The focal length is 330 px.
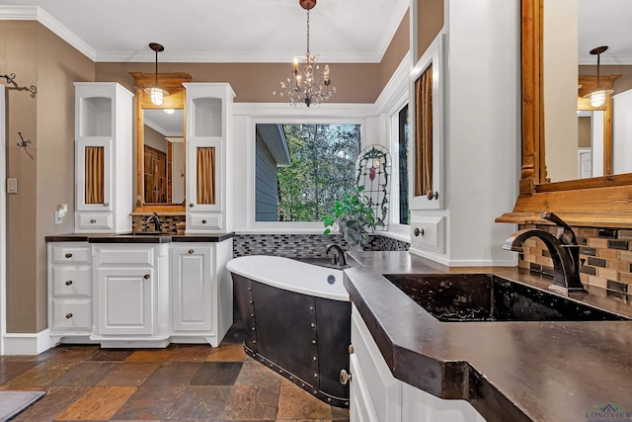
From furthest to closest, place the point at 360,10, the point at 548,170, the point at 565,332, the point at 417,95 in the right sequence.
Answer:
the point at 360,10 → the point at 417,95 → the point at 548,170 → the point at 565,332

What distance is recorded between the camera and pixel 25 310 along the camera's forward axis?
277cm

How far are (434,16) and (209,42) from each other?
96.0 inches

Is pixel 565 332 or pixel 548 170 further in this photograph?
pixel 548 170

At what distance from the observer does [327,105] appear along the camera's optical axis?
3.54 meters

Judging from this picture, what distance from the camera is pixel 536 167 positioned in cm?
127

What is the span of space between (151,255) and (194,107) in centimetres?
156

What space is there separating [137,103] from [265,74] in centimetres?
138

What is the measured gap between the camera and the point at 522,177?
4.36ft

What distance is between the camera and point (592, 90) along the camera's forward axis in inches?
40.7

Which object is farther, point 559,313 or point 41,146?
point 41,146

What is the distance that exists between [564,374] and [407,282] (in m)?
0.75

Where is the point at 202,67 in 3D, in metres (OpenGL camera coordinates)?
(-1.21, 1.53, -3.53)

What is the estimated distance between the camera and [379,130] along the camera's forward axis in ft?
11.7

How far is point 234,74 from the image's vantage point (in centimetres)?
355

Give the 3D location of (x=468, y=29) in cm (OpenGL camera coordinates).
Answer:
(64, 77, -139)

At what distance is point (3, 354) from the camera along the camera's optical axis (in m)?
2.72

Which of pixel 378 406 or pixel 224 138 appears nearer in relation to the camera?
pixel 378 406

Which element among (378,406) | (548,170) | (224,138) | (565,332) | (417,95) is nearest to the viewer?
(565,332)

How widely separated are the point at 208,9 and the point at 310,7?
0.85 meters

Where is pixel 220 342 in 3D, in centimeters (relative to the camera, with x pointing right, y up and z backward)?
(-86, -118, -297)

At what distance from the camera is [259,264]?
3.31 metres

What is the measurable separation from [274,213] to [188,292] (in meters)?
1.22
